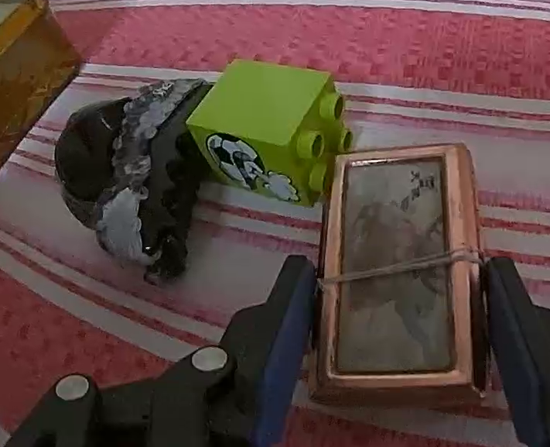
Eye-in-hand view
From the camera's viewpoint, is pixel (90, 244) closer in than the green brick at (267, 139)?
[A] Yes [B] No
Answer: [B]
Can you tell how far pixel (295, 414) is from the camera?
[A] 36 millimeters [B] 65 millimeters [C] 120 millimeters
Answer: [C]
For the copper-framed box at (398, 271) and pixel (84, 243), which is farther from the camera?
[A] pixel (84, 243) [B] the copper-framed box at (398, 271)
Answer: [A]
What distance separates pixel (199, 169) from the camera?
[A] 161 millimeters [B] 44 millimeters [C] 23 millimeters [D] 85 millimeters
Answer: [A]
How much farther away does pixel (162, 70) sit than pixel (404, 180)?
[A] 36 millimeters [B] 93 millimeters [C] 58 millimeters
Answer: [B]
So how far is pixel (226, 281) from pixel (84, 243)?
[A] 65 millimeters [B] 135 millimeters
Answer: [A]
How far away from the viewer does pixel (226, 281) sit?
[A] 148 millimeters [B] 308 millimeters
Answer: [A]
